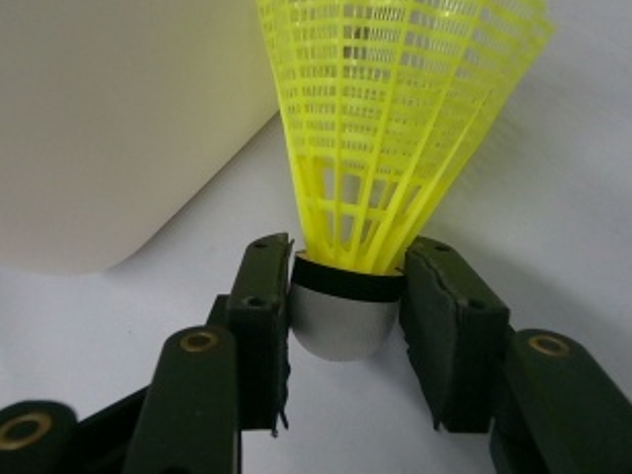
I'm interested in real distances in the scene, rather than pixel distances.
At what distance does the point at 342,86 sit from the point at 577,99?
74mm

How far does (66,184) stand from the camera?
104mm

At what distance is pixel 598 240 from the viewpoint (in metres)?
0.11

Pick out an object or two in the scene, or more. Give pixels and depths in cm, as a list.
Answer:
- yellow plastic shuttlecock [391, 123]: 7.9 cm

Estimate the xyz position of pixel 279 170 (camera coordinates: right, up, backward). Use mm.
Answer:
(-12, 21, -142)

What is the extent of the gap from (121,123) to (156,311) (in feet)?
0.22

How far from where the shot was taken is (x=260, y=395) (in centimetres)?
7.3

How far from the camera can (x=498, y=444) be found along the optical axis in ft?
0.23

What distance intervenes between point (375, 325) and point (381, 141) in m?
0.04

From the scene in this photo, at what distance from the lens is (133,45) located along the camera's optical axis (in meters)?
0.09

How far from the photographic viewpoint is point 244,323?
7.1 cm

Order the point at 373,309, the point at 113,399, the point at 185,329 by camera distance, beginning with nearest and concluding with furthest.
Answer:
the point at 185,329 → the point at 373,309 → the point at 113,399

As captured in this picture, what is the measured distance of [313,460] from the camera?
114mm

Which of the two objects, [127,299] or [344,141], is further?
[127,299]

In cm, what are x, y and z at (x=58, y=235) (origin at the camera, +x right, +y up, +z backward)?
(-6.8, 0.0, -11.5)

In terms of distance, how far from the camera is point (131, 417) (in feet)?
0.21

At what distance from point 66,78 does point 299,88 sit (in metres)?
0.05

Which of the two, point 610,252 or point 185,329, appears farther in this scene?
point 610,252
